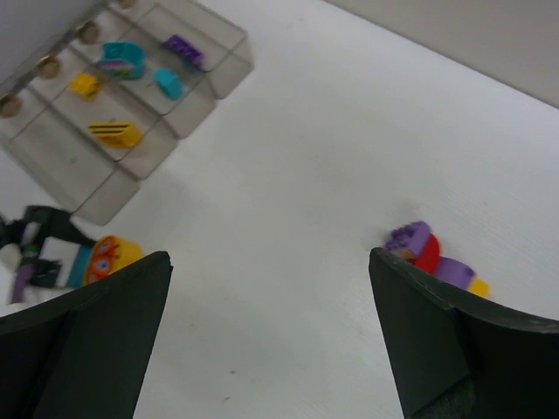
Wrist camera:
**In which direction, left or right, would the purple brick at x=451, y=271 need to slide to be horizontally centred in this wrist-camera image?
[A] left [B] right**
A

**Would you say my fingertips are to the left of the purple-on-red lego at x=406, y=243?
[A] No [B] Yes**
B

**Hey, the place where the small red plastic brick at x=428, y=261 is: how would the purple-on-red lego at x=406, y=243 have to move to get there, in the camera's left/right, up/down and forward/back?
[A] left: 0.024 m; down: 0.018 m; forward: 0.007 m [B] right: 0.024 m; down: 0.018 m; forward: 0.007 m**
B

